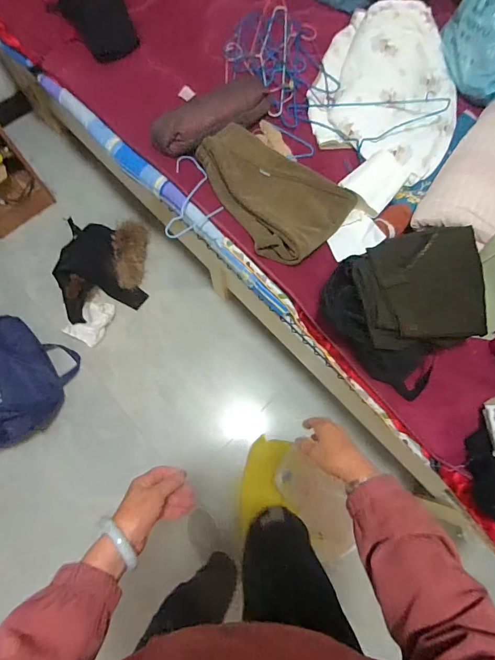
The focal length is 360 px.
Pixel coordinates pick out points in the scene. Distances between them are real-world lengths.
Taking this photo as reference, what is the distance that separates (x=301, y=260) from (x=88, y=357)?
2.814 ft

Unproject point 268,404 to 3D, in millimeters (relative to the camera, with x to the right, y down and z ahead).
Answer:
(74, 269, 1311)

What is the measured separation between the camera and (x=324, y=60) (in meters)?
1.124

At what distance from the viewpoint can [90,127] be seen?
1.079 metres

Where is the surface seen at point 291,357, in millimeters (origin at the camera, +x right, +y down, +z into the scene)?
(159, 101, 1306)

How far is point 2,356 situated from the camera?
4.114ft

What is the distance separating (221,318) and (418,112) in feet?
2.839

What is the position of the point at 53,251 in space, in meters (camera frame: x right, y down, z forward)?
(-0.714, -0.290, 1.339)

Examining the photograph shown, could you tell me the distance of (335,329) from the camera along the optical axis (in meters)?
0.831

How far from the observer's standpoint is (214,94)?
40.58 inches

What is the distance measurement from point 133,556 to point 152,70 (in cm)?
130.6

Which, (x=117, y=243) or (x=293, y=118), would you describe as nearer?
(x=293, y=118)

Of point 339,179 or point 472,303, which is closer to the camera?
point 472,303

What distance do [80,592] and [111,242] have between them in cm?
118.9

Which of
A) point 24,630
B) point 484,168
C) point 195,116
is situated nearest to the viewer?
point 24,630

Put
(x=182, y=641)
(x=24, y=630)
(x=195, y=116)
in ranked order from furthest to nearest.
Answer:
1. (x=195, y=116)
2. (x=24, y=630)
3. (x=182, y=641)

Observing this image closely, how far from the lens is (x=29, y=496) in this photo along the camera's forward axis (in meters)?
1.215

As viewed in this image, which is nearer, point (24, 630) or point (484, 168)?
point (24, 630)

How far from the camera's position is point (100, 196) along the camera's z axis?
1429mm

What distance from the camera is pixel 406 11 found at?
3.398ft

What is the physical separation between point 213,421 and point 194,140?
88.4cm

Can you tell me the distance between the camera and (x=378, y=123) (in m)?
1.036

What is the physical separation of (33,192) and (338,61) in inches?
45.30
